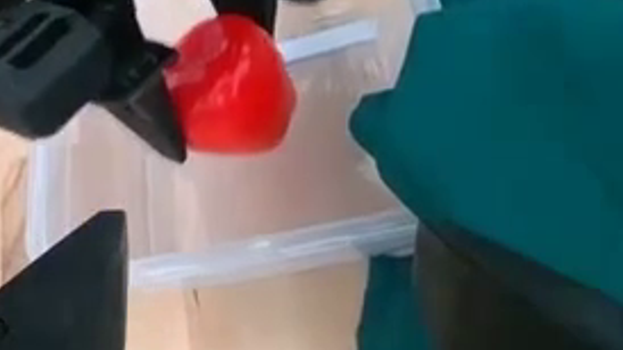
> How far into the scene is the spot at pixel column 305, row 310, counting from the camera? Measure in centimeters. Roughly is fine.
The depth is 31 cm.
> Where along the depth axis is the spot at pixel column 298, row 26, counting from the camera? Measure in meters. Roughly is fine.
Roughly 0.38 m.
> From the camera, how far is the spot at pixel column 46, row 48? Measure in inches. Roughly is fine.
8 in from the camera.
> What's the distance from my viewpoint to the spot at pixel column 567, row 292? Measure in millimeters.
Looks like 87 mm.
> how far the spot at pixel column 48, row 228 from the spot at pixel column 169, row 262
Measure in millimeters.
About 57 mm.
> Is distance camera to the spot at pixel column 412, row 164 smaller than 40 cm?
yes
